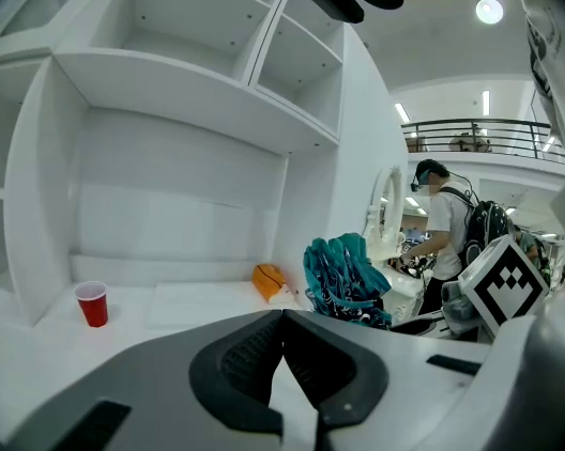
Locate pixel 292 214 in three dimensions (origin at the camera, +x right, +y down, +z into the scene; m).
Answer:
(0.036, -0.040, 0.573)

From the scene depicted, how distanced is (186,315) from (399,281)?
106.2cm

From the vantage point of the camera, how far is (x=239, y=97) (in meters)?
0.289

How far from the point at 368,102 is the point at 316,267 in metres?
1.336

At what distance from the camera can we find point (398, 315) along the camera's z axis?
0.691 meters

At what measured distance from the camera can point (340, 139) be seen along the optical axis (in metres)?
0.431

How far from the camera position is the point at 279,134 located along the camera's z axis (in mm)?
441

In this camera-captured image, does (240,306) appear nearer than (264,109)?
No

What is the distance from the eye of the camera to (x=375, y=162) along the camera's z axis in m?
1.061

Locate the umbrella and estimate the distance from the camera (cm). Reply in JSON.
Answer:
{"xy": [341, 282], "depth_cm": 14.6}

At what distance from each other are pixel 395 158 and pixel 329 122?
131.5cm

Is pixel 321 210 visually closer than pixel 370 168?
Yes

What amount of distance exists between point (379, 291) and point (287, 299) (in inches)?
14.11

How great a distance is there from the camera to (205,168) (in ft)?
1.539

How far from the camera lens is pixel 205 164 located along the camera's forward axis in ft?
1.531

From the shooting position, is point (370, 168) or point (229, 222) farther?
point (370, 168)

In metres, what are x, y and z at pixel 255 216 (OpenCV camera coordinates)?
(-0.100, -0.034, 0.589)

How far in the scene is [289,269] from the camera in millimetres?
557

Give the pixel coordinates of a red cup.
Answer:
[93,304]
